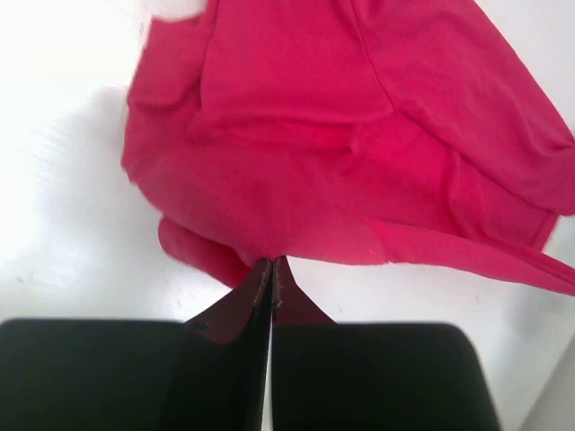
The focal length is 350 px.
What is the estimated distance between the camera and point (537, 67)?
1.335 ft

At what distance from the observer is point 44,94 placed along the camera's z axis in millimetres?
210

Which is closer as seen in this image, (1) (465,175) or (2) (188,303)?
(2) (188,303)

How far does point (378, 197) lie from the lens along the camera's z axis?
352 mm

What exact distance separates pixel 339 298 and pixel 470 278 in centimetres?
21.4

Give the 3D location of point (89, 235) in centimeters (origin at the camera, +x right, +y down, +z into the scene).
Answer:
(-13.7, 1.2, 24.3)

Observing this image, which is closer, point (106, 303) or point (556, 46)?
point (106, 303)

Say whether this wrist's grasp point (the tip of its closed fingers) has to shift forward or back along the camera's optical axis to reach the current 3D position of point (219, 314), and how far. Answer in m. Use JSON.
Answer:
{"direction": "back", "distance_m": 0.066}

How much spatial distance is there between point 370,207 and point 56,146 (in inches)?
10.42

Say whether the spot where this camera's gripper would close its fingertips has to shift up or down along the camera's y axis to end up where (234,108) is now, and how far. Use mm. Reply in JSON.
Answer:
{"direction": "up", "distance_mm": 95}

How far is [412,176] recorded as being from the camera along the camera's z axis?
1.198ft

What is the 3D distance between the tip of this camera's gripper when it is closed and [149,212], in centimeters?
14.4

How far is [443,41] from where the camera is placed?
12.80 inches

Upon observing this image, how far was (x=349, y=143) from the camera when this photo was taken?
31.1 centimetres

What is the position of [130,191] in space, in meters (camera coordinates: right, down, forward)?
(-0.110, -0.019, 0.247)

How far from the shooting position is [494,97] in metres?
0.379

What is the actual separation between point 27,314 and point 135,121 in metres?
0.151

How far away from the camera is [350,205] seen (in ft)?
1.101

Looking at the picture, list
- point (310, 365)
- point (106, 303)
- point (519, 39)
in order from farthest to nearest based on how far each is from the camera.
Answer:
1. point (519, 39)
2. point (106, 303)
3. point (310, 365)

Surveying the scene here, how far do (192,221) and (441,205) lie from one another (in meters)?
0.285

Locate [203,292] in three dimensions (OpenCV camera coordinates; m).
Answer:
(-0.070, 0.061, 0.294)

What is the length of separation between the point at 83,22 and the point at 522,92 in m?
0.435

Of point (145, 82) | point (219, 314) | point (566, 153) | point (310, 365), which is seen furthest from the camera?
point (566, 153)

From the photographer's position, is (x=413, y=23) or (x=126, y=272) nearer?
(x=126, y=272)

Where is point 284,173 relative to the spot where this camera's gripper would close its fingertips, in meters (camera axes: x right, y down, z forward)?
(0.003, -0.053, 0.139)

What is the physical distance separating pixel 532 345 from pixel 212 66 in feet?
2.241

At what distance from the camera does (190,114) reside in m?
0.246
